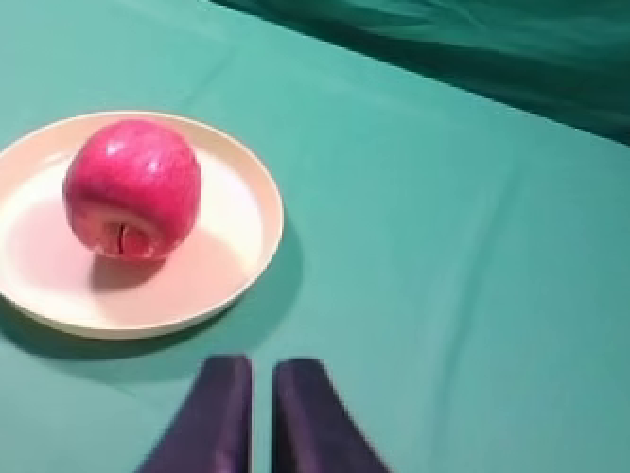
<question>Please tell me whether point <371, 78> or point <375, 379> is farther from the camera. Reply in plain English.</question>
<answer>I'd go with point <371, 78>.</answer>
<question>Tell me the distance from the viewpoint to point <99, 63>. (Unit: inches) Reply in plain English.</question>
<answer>Depth: 27 in.</answer>
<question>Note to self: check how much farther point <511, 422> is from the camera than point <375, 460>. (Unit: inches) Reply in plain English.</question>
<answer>Point <511, 422> is farther by 16 in.</answer>
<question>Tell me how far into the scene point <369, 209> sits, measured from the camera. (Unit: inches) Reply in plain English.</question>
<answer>Its depth is about 24 in.</answer>
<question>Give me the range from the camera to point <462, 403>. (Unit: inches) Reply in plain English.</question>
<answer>20 in or so.</answer>
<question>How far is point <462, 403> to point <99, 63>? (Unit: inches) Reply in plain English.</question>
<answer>Just about 14 in.</answer>
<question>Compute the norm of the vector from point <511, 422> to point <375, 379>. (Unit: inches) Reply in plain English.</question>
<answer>I get 3 in.</answer>
